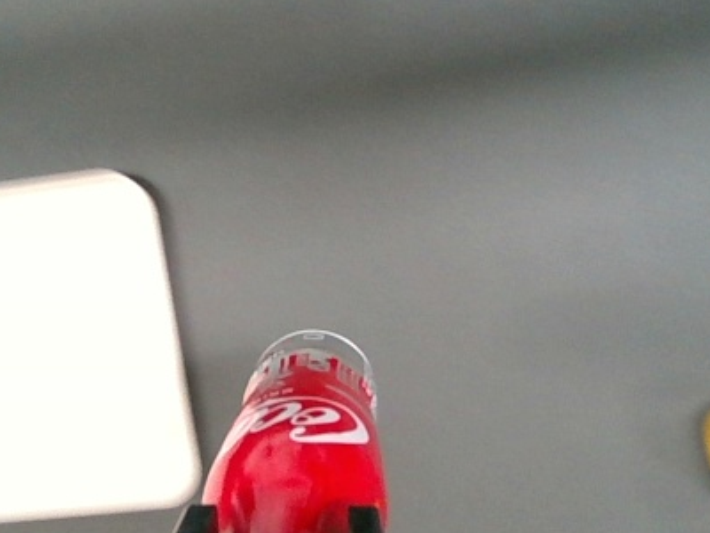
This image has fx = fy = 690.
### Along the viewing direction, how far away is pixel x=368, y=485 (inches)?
6.2 inches

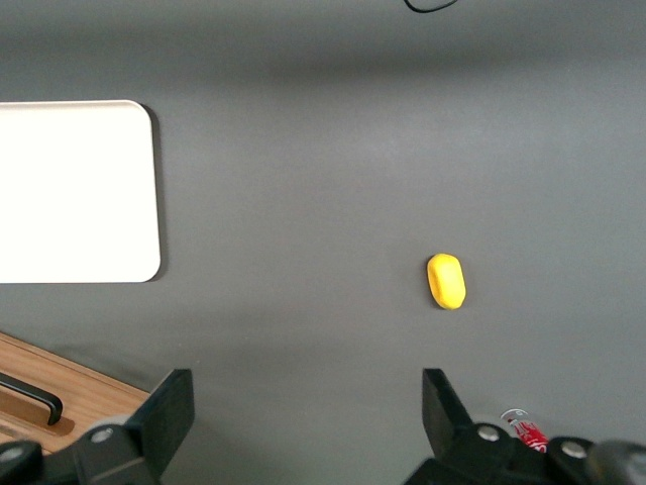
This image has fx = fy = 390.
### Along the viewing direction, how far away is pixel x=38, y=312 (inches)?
23.6 inches

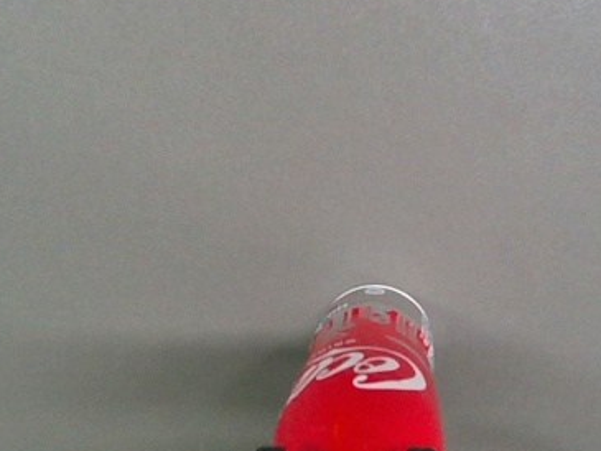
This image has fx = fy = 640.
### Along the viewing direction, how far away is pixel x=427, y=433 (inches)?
5.9 inches

